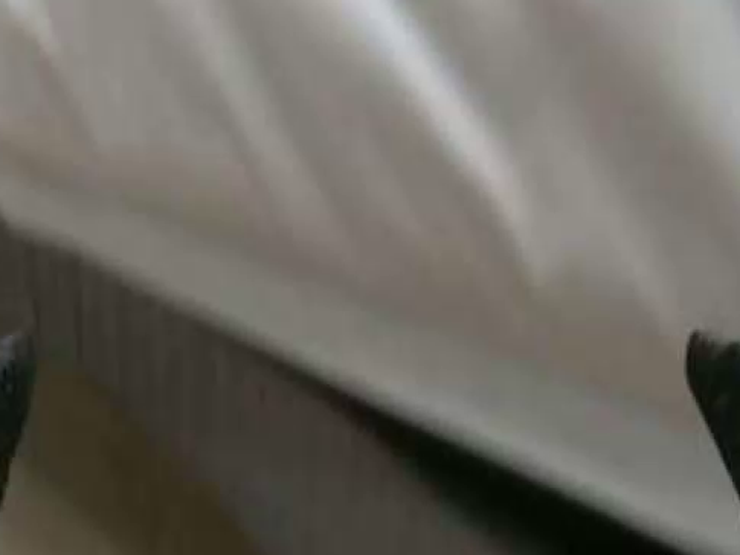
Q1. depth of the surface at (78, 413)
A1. Around 76.1 centimeters.

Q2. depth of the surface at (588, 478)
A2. Around 35.8 centimeters.

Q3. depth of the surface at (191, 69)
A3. Around 38.2 centimeters.

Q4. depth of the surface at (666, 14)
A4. Around 27.6 centimeters.

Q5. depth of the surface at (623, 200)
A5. Around 29.8 centimeters.

